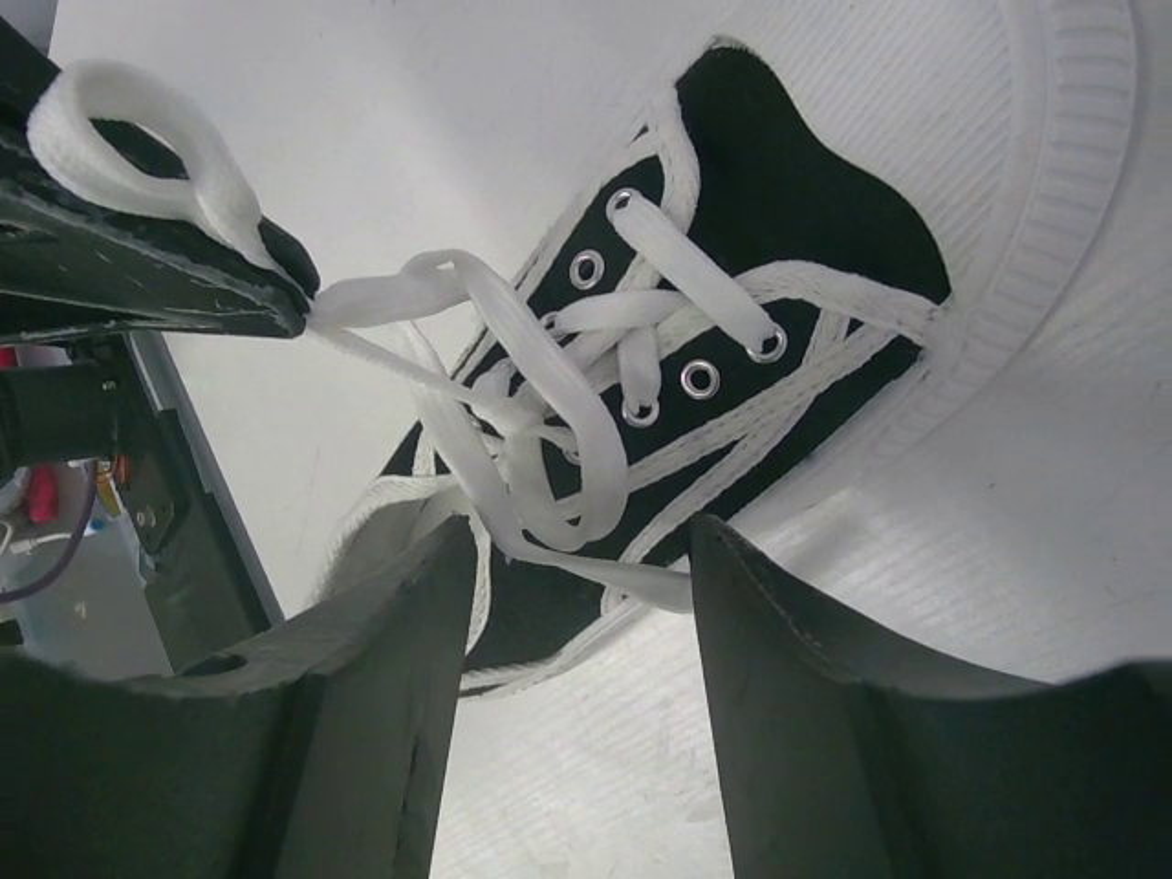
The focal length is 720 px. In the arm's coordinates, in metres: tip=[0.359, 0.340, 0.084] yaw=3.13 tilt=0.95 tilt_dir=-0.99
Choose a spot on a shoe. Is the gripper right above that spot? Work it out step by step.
Shoe: pixel (832, 227)
Spot straight below the gripper: (592, 529)
Offset right in the picture ≈ 0.040 m
Offset up in the picture ≈ 0.061 m
Picture right, in the arm's axes = (cos(yaw), sin(yaw)) = (cos(3.13), sin(3.13)) = (-1.000, 0.012)
Picture up, in the arm's axes = (-sin(yaw), cos(yaw)) = (-0.012, -1.000)
Move = offset right · picture right + offset up · picture up = 0.040 · (-1.000, 0.012) + 0.061 · (-0.012, -1.000) = (-0.041, -0.061) m
Goal = tip + move = (0.359, 0.340) + (-0.041, -0.061) = (0.318, 0.279) m
Distance to move = √((-0.041)² + (-0.061)²) = 0.073 m
Lined up (within 0.02 m)? 0.073 ≥ 0.02, so no
